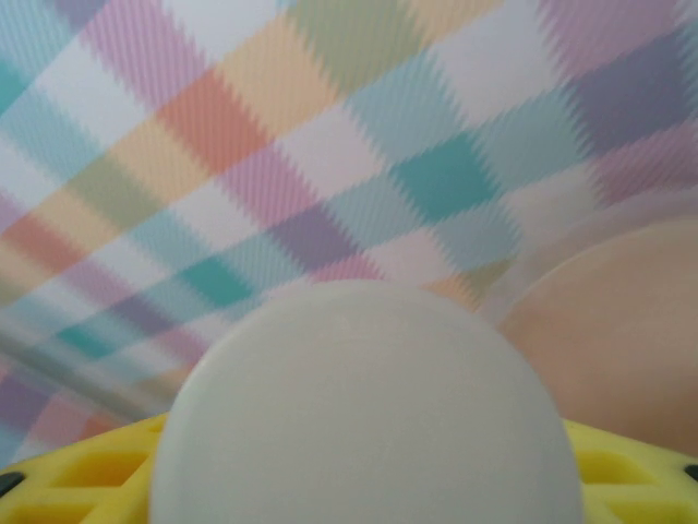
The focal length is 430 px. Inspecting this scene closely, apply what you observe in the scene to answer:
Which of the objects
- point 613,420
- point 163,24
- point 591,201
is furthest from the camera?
point 591,201

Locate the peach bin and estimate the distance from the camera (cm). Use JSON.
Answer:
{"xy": [616, 329], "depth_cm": 31.1}

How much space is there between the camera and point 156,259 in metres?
0.588

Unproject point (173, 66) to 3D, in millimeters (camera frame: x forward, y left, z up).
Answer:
(397, 159, 184)

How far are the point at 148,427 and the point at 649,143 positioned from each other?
473 mm

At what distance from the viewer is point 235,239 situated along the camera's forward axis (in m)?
0.544

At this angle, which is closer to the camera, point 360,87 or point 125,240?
point 360,87

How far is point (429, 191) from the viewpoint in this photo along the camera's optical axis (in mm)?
460

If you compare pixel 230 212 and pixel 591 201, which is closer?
pixel 591 201

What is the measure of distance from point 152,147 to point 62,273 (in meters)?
0.308

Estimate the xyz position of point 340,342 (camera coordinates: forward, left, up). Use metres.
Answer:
(0.061, 0.000, -0.011)

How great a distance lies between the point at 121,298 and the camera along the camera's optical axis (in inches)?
26.02

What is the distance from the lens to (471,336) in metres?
0.062

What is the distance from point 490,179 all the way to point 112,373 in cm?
78.6

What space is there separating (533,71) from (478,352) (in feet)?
1.241

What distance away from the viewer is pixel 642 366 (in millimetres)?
328

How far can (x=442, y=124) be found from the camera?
406mm

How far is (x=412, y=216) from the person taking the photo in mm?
486
